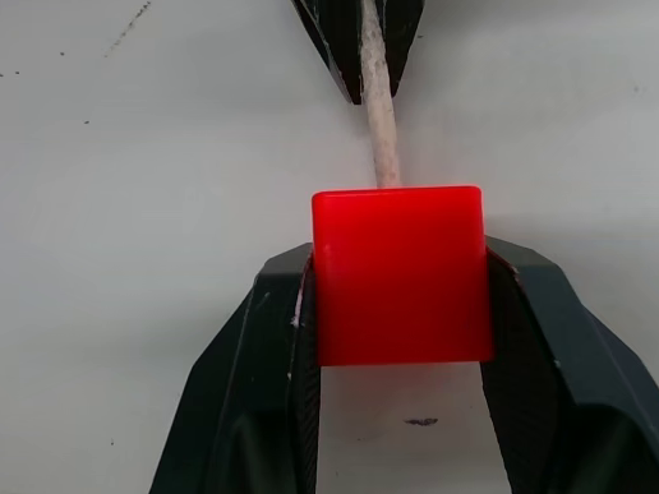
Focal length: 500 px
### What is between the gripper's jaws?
A red cube

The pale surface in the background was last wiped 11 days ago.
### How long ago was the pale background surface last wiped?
11 days ago

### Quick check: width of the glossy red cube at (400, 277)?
2.8 centimeters.

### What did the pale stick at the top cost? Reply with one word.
Unknown

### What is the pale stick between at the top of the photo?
The pale stick is between two dark, pointed pieces.

